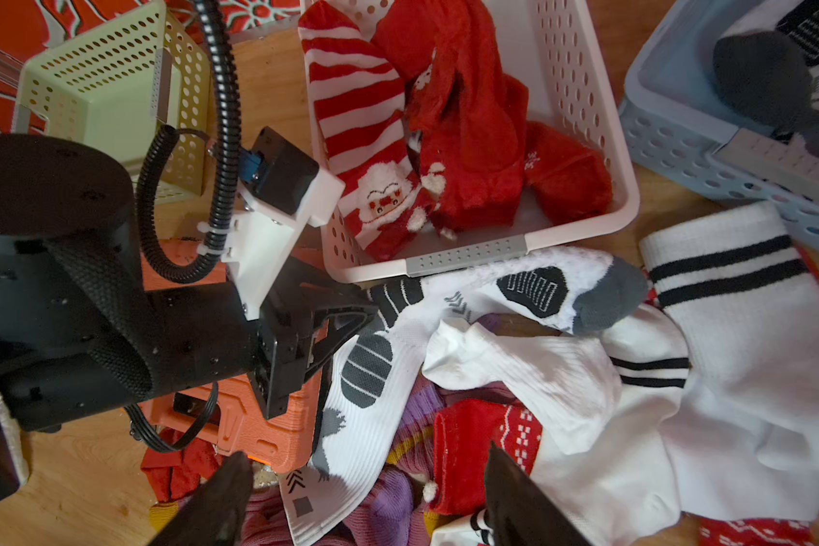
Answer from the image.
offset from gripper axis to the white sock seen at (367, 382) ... 0.3 centimetres left and 10.7 centimetres down
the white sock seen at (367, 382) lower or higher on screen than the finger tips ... Higher
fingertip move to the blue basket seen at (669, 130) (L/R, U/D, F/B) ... 18.9 centimetres right, 7.7 centimetres up and 16.3 centimetres forward
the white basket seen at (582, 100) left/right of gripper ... Right
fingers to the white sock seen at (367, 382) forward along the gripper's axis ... 15.1 centimetres
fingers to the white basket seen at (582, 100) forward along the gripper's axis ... 19.8 centimetres
